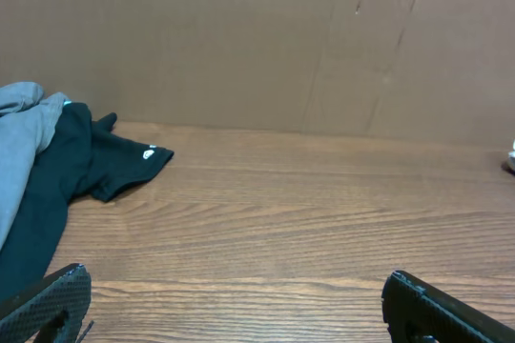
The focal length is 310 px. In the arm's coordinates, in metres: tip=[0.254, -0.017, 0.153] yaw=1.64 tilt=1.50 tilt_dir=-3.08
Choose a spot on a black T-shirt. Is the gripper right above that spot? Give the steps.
Black T-shirt: at (92, 163)
Where the gripper would land: below the picture
Offset right in the picture ≈ -0.187 m
Offset up in the picture ≈ 0.311 m
Picture right, in the arm's axes = (cos(yaw), sin(yaw)) = (cos(1.64), sin(1.64)) = (-0.069, 0.998)
Picture up, in the arm's axes = (-sin(yaw), cos(yaw)) = (-0.998, -0.069)
Move = offset right * picture right + offset up * picture up = -0.187 * (-0.069, 0.998) + 0.311 * (-0.998, -0.069) = (-0.297, -0.208) m
Goal = tip + move = (0.254, -0.017) + (-0.297, -0.208) = (-0.043, -0.225) m
Distance to move = sqrt((-0.297)^2 + (-0.208)^2) = 0.363 m
Lined up (within 0.02 m)? 0.363 >= 0.02, so no
